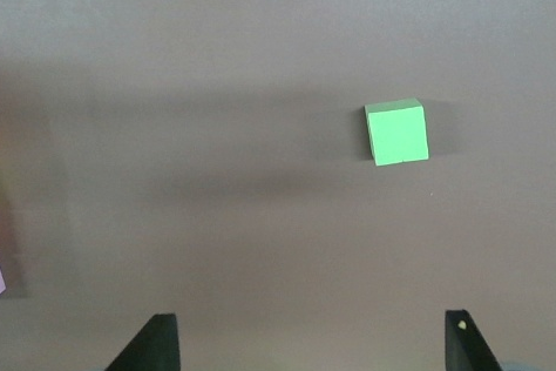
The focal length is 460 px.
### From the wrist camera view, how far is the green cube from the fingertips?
345 mm

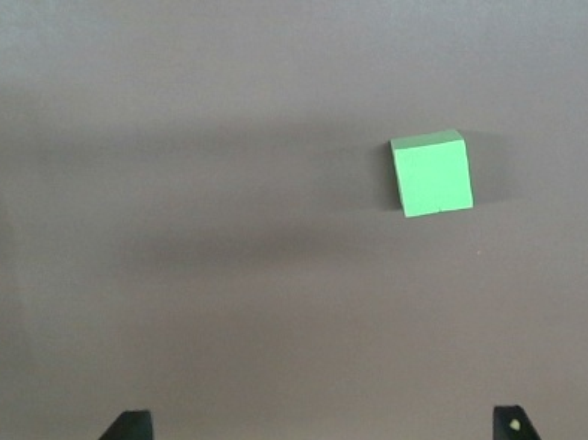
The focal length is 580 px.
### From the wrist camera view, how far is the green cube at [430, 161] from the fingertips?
341 mm

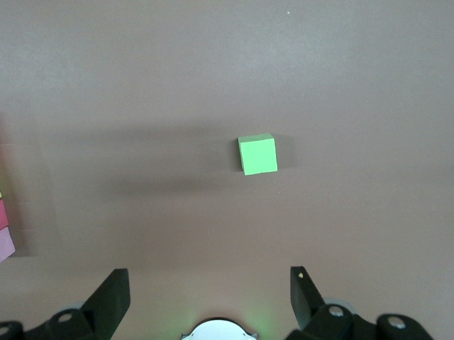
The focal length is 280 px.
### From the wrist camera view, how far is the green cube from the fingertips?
334 mm

